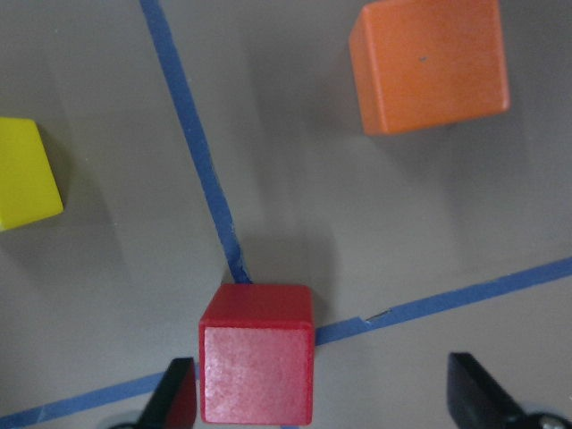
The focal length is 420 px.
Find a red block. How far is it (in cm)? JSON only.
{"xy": [256, 326], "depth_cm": 17.6}
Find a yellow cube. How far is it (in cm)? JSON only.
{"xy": [30, 198], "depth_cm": 19.2}
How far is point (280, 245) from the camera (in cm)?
21.9
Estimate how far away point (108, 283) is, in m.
0.23
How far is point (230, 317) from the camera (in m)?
0.18
